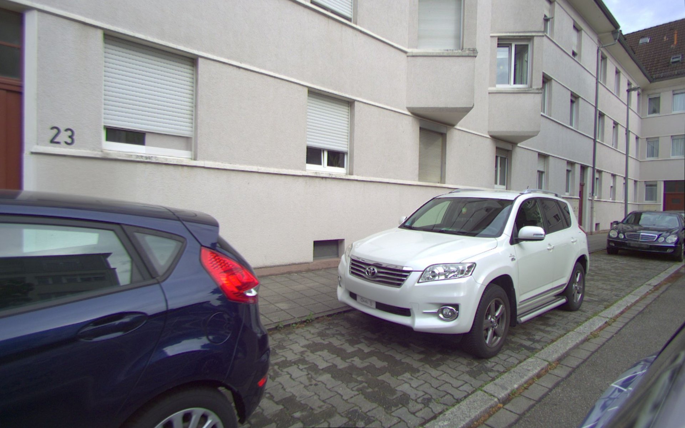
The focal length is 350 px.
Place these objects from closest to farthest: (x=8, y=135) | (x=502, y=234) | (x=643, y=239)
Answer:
(x=502, y=234)
(x=8, y=135)
(x=643, y=239)

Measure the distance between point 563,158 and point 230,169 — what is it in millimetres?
14929

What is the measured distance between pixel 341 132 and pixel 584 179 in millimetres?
16329

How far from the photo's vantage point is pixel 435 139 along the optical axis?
945cm

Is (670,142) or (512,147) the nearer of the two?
(512,147)

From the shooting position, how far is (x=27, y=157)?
4.14m

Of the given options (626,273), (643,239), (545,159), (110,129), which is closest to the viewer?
(110,129)

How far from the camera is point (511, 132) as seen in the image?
1138 centimetres

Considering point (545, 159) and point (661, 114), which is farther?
point (661, 114)

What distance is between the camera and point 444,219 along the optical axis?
18.6 feet

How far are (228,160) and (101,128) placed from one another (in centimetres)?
173

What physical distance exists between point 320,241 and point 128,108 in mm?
3926

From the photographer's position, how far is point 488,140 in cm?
1103

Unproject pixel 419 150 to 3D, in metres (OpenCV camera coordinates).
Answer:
(2.05, -1.45, 8.96)

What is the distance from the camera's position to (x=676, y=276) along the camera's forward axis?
7.90 m

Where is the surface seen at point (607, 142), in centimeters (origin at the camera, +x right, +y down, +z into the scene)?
(1484, -355, 1949)

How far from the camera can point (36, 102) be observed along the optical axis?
4161 mm

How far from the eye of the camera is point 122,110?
191 inches

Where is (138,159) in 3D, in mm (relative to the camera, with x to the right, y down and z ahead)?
(-2725, -656, 4841)

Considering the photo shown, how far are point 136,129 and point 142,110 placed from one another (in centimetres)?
27

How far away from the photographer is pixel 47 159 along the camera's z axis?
4241mm

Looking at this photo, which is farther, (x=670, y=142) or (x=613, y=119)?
(x=670, y=142)

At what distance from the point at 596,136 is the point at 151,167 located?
811 inches
